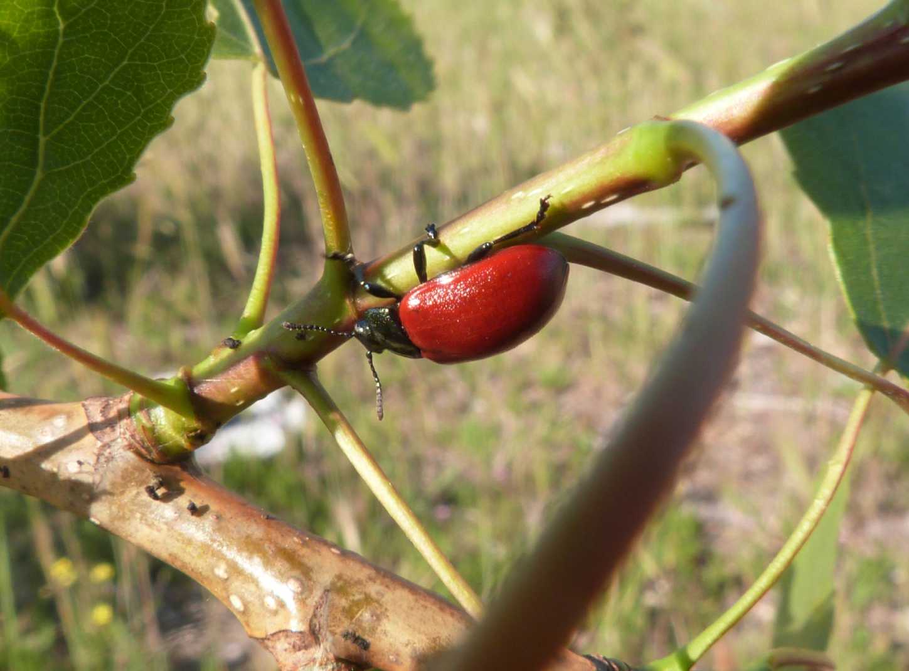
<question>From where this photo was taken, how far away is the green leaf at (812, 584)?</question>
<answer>About 7.2 cm from the camera.</answer>
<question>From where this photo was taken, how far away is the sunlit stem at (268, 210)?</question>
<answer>About 5.8 cm from the camera.</answer>
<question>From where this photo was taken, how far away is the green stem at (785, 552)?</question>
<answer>About 5.3 cm from the camera.</answer>
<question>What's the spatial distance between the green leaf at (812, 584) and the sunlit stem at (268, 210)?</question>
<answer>Somewhere around 4.1 cm.</answer>
